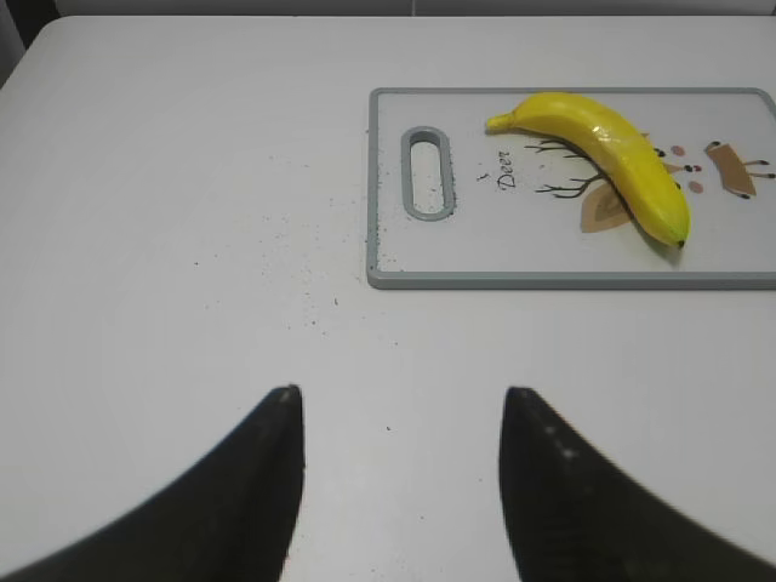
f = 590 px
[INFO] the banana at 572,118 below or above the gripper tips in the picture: Above.
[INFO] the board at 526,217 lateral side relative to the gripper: Right.
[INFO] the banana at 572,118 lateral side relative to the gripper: Right.
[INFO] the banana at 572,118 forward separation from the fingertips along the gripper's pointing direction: 38.9 cm.
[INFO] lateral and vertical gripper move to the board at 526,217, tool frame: 9.8 cm right, 4.4 cm down.
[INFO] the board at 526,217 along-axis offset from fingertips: 33.3 cm.
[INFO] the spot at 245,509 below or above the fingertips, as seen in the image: Below.
